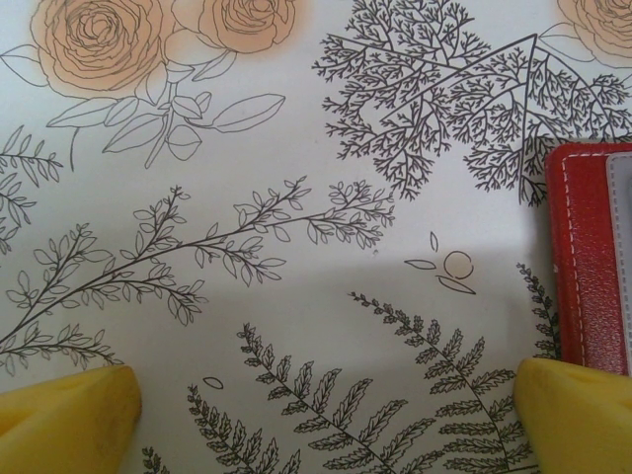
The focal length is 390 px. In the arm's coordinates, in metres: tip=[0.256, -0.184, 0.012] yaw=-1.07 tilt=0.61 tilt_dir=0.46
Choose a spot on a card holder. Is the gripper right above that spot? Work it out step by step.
Card holder: at (591, 257)
Where the gripper would land: (326, 377)
Error right in the image ≈ 0.062 m
Error up in the image ≈ 0.028 m
Image right, in the arm's axes = (cos(yaw), sin(yaw)) = (cos(-1.07), sin(-1.07)) = (0.480, -0.877)
Image up, in the arm's axes = (-sin(yaw), cos(yaw)) = (0.877, 0.480)
Move = error right × image right + error up × image up = 0.062 × (0.480, -0.877) + 0.028 × (0.877, 0.480) = (0.054, -0.041) m
Goal = tip + move = (0.256, -0.184) + (0.054, -0.041) = (0.310, -0.225) m
Distance to move = √(0.054² + (-0.041)²) = 0.068 m
Lined up (within 0.02 m)? 0.068 ≥ 0.02, so no
